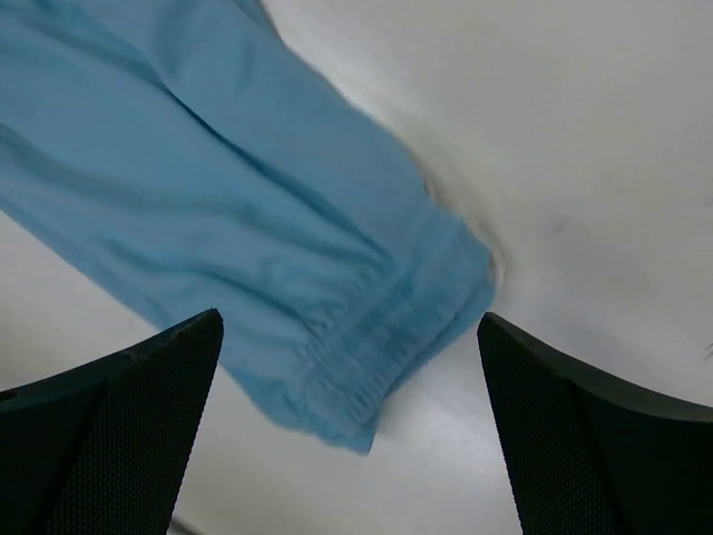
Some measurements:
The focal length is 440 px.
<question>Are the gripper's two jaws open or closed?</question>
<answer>Open, held apart</answer>
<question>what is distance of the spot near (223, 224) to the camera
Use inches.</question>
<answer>Judging by eye, the spot near (223, 224) is 11.3 inches from the camera.</answer>
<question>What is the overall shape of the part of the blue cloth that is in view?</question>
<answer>It is a long, roughly rectangular strip with a blunt, uneven end.</answer>
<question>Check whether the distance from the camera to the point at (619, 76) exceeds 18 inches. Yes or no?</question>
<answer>no</answer>
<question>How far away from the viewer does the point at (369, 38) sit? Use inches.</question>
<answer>The depth of the point at (369, 38) is 10.2 inches.</answer>
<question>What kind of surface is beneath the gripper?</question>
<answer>It is a plain, pale, off-white surface.</answer>
